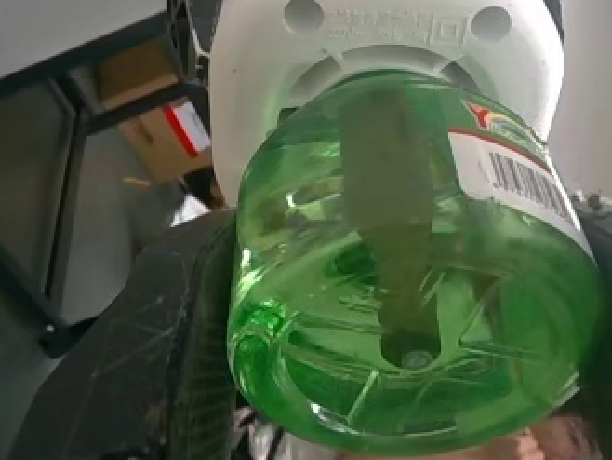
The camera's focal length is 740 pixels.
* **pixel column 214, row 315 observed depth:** 0.079 m
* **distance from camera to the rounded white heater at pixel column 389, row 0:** 0.099 m
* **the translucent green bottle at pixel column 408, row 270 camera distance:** 0.079 m
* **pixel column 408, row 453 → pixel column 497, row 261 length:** 0.031 m
